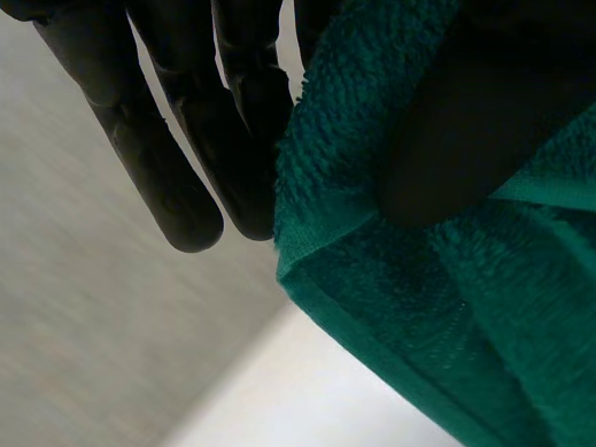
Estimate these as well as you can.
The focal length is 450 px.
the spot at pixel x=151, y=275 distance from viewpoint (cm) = 59.7
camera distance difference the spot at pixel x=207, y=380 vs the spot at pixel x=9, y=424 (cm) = 9.5
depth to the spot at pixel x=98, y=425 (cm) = 56.3
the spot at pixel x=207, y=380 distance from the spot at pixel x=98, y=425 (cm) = 14.4
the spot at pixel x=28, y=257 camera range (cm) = 54.1
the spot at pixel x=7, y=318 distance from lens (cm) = 53.0
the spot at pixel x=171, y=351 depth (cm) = 60.3
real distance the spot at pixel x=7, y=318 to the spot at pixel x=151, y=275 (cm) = 16.7
